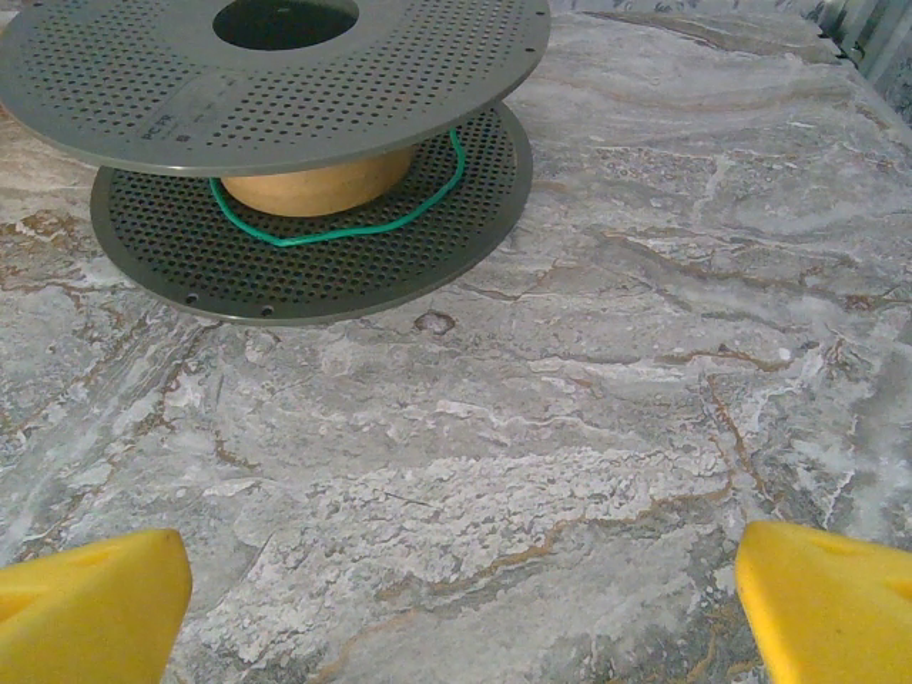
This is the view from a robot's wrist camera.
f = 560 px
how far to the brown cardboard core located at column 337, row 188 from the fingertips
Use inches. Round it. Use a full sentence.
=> The separation between the fingertips and the brown cardboard core located at column 337, row 188 measures 7 in.
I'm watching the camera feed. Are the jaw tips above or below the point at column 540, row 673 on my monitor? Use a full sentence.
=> In the camera image, the jaw tips are above the point at column 540, row 673.
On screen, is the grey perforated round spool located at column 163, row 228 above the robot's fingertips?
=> Yes.
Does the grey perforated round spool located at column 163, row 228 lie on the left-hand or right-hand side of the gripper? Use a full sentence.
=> For alignment with the grey perforated round spool located at column 163, row 228, the direction of travel is left.
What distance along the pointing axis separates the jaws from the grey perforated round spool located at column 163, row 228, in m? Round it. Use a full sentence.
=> The approach depth from the fingertips to the grey perforated round spool located at column 163, row 228 is about 0.16 m.
